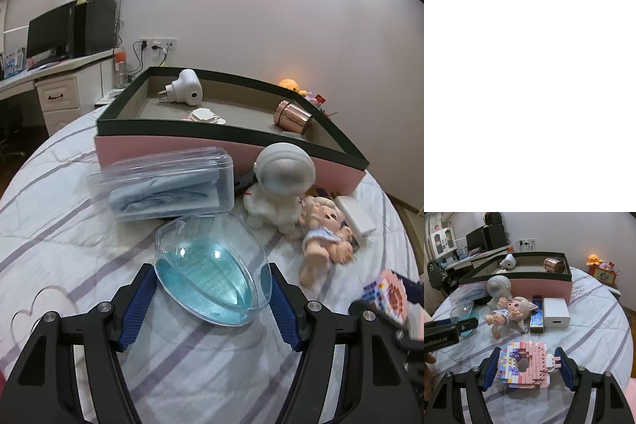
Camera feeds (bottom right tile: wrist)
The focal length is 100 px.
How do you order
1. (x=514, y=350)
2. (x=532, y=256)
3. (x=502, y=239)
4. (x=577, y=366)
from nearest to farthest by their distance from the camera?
(x=577, y=366) → (x=514, y=350) → (x=532, y=256) → (x=502, y=239)

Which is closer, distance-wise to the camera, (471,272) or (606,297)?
(606,297)

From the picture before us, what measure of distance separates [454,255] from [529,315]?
2.68 m

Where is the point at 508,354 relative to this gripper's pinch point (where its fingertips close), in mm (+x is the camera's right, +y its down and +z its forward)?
(-20, -6, -31)

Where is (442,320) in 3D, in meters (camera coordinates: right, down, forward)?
(-0.173, 0.002, 0.142)

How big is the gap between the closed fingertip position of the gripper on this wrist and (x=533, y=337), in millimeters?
23

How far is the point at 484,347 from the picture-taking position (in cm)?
13.4

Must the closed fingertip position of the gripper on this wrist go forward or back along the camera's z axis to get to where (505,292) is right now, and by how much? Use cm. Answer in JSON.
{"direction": "forward", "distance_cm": 3.7}

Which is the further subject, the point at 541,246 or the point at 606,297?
the point at 541,246

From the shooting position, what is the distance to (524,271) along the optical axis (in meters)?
0.31

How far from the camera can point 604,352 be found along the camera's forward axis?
4.25 inches

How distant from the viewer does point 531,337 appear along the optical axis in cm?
14.2

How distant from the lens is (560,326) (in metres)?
0.15

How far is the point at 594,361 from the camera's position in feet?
0.34

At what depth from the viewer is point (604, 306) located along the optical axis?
0.17 metres

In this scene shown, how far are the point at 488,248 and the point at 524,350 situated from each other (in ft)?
4.57

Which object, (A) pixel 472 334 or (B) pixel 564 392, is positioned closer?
(B) pixel 564 392

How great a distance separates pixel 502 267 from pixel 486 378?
1.230 ft

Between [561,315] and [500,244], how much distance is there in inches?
55.05

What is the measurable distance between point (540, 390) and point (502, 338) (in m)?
0.09

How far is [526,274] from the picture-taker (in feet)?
0.55

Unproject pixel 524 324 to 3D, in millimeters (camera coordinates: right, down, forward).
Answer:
(-8, 9, 156)

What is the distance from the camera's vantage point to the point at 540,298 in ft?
0.60

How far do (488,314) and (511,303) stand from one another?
66 millimetres

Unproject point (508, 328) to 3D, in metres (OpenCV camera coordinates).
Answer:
(-0.034, 0.017, 0.156)

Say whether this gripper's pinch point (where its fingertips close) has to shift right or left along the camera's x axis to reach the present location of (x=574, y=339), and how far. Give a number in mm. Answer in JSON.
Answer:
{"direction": "right", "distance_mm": 65}

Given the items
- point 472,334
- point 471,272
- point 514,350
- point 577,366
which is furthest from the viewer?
point 471,272
